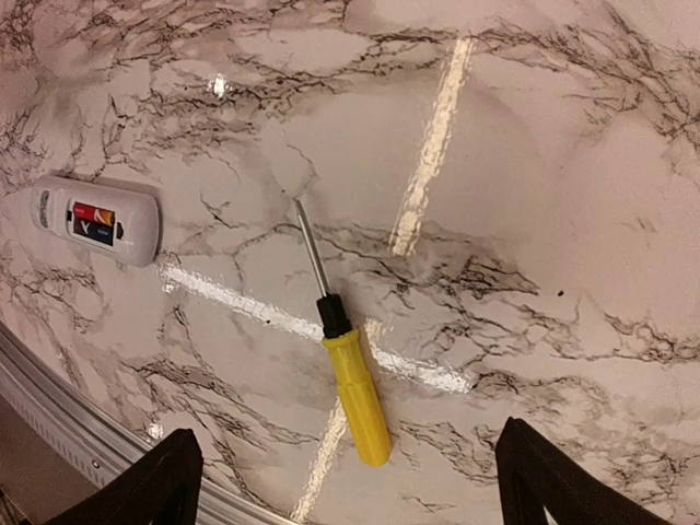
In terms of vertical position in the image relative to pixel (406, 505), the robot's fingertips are further up.
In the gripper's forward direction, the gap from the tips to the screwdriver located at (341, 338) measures 3.1 inches.
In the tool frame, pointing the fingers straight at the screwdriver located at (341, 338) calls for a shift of 0.1 inches left and 0.9 inches down.
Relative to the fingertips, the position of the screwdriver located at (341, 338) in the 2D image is higher.
